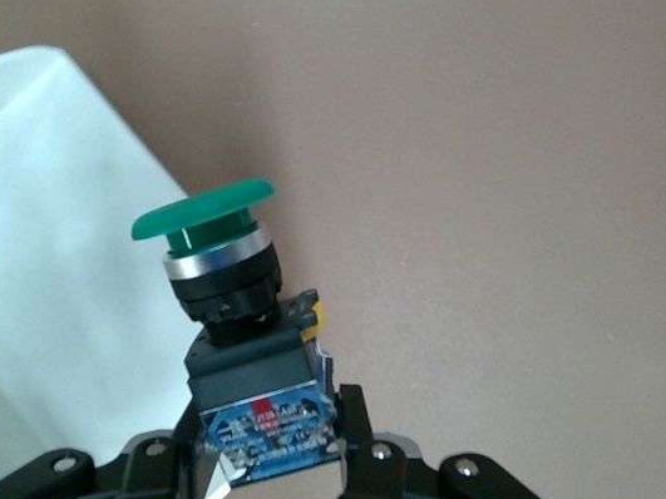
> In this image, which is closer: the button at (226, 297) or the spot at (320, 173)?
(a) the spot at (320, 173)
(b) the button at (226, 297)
b
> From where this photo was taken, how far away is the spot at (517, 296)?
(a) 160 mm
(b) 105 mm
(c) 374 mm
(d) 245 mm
c
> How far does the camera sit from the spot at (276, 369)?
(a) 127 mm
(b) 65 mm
a
